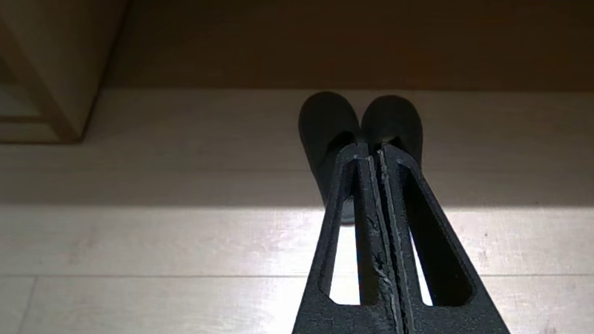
Input: Work out how far the surface at (245,130) is from the camera's viewpoint.
Output: 0.894 m
Input: does the camera sit more than 1 m from the surface at (37,79)
Output: No
Input: What is the depth value of the slippers at (322,117)?
Output: 0.859 m
Input: Of the surface at (363,65) and the surface at (499,279), which is a longer way from the camera?
Output: The surface at (363,65)
Input: Any idea how far the slippers at (322,117) is from the surface at (214,200)?
Output: 0.238 m
Input: Distance of the surface at (214,200) from the lens?
Output: 0.818 m
Input: At what distance from the camera does the surface at (353,46) appear?
Output: 1.001 m
